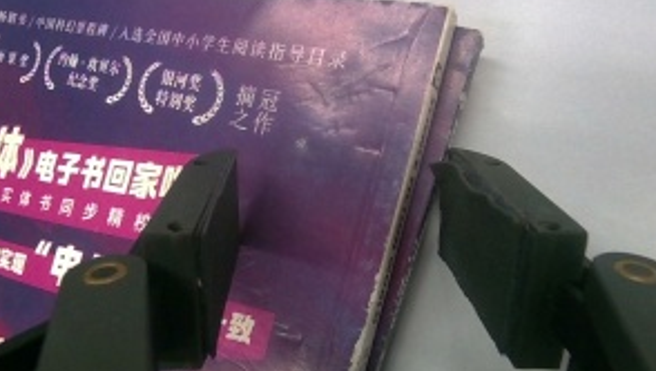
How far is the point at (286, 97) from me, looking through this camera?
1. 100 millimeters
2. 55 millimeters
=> 1
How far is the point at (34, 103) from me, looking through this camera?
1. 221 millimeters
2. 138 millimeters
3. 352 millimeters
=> 2
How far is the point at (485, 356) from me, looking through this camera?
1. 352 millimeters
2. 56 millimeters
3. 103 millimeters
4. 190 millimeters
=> 3
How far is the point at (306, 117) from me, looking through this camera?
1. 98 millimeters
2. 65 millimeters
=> 1
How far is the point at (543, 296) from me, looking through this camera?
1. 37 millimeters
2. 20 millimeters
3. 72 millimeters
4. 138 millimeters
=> 3
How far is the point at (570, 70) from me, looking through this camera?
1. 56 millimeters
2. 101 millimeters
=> 2
